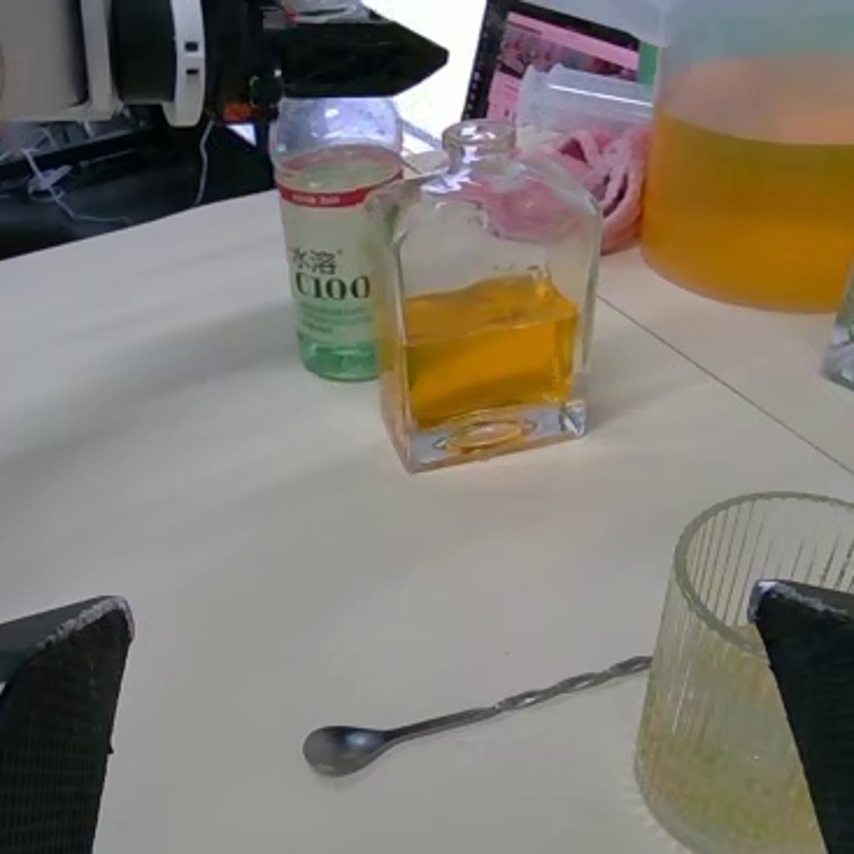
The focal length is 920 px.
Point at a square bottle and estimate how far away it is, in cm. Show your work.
Position in the image: (489, 326)
Edges: (487, 124), (487, 457)
Apparent size = 457 - 124 = 333 px
Real size ~ 14.3 cm
Depth = focal length * real size / apparent size = 920 * 14.3 / 333 = 39.5 cm
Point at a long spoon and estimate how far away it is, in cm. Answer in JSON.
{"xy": [473, 713], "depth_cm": 32.3}
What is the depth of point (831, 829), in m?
0.089
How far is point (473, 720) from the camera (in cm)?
32.1
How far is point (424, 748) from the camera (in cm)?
31.3
